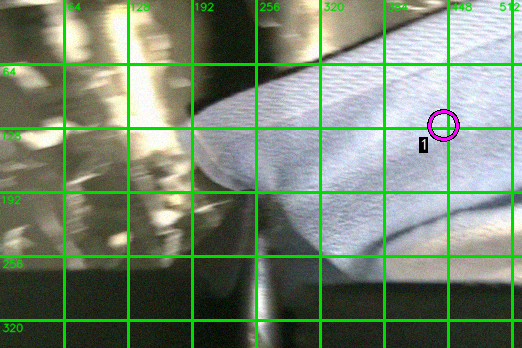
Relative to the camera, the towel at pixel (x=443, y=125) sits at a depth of 151 mm.
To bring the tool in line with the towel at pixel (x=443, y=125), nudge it right.
